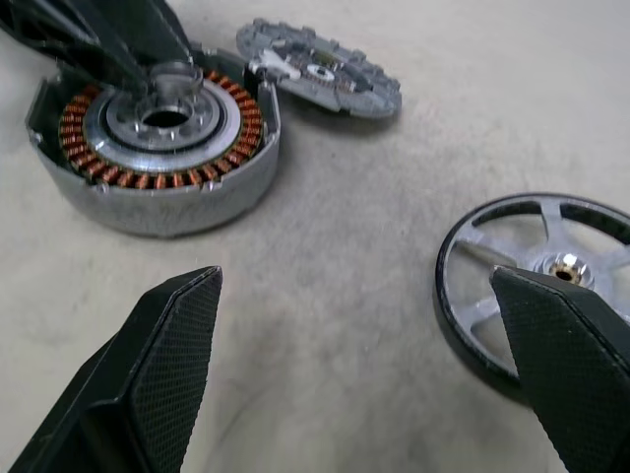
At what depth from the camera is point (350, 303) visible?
140 mm

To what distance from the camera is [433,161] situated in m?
0.191

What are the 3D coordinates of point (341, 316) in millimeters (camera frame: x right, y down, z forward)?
(10, 28, 136)

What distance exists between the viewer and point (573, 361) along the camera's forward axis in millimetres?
68

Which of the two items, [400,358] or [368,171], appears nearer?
[400,358]

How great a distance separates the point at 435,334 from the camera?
0.139 metres

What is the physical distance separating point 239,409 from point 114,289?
2.28 inches

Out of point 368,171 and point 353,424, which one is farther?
point 368,171

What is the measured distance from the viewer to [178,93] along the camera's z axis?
14.9cm

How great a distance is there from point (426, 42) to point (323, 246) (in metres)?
0.187

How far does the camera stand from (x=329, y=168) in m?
0.176

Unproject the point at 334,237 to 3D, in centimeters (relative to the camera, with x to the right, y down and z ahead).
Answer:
(0.9, 0.0, 15.5)

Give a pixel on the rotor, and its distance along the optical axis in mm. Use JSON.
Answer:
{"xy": [555, 229], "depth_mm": 139}

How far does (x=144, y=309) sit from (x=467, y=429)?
0.106m

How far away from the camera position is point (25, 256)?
0.428 ft

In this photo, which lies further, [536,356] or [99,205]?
[99,205]

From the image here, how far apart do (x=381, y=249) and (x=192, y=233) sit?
0.242 ft

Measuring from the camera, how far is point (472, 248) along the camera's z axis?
0.158 m
